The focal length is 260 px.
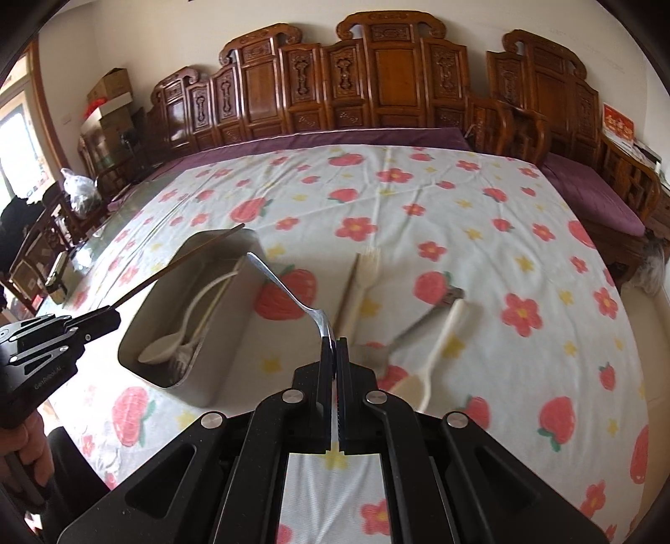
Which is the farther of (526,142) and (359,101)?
(359,101)

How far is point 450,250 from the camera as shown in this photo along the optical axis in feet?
0.994

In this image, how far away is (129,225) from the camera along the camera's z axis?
54.1 centimetres

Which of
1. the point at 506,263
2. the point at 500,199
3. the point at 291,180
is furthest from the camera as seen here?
the point at 291,180

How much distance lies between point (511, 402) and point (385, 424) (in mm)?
189

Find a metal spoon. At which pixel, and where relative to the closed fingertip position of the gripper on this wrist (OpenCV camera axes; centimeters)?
(289, 293), offset (-4.9, -2.4, 15.1)

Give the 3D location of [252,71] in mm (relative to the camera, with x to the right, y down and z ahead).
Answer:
(-440, -1147, 1003)

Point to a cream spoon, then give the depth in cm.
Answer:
(161, 350), 22.6 cm

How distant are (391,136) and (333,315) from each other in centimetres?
94.8

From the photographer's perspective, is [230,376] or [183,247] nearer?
[230,376]

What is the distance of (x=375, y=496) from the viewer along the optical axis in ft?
0.474

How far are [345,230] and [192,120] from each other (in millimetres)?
1612

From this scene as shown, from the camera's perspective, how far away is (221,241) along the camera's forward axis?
32.0cm

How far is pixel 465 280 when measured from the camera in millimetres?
268

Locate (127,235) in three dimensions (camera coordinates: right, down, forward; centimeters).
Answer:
(-52.9, -12.0, 50.1)

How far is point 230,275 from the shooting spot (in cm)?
31.5

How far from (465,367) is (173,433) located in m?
0.291

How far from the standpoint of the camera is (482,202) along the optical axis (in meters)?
0.368

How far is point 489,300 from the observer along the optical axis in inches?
9.68
